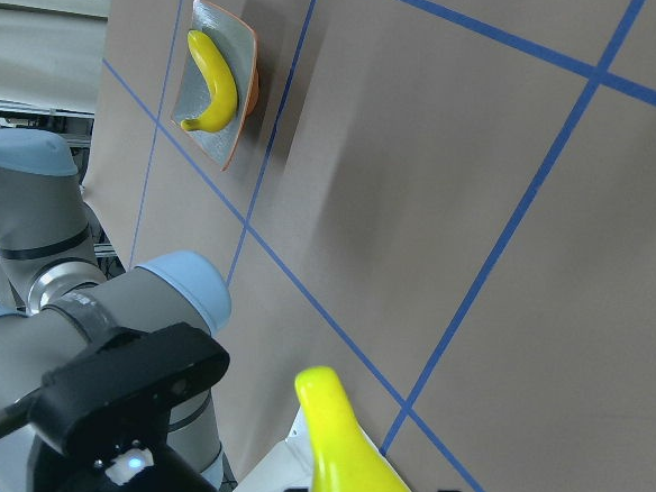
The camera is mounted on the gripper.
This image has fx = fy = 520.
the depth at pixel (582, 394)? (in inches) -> 17.6 in
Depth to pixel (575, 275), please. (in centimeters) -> 44.4 cm
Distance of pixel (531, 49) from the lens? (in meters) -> 0.458 m
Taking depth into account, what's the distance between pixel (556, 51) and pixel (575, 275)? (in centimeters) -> 19.4 cm
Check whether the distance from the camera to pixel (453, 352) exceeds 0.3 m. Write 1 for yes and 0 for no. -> 1
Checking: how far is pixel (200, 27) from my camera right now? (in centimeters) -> 80.4 cm
